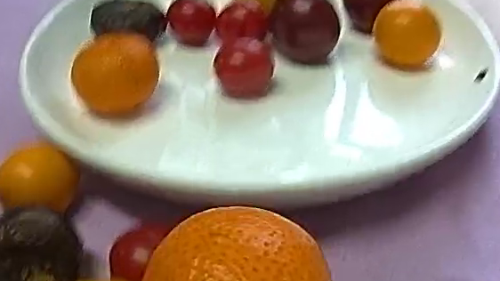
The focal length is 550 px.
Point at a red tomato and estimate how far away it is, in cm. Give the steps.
Position in the image: (245, 60)
Endpoints: (243, 37), (243, 98)
Size in pixels = 98 - 37 = 61 px
True size: about 3.1 cm
Depth = focal length * true size / size in pixels = 550 * 3.1 / 61 = 28.0 cm
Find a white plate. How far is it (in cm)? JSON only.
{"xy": [339, 129], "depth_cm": 26.3}
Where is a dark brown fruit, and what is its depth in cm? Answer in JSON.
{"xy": [28, 261], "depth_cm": 19.1}
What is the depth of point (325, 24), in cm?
28.7
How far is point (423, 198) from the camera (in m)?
0.23
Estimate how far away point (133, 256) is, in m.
0.19
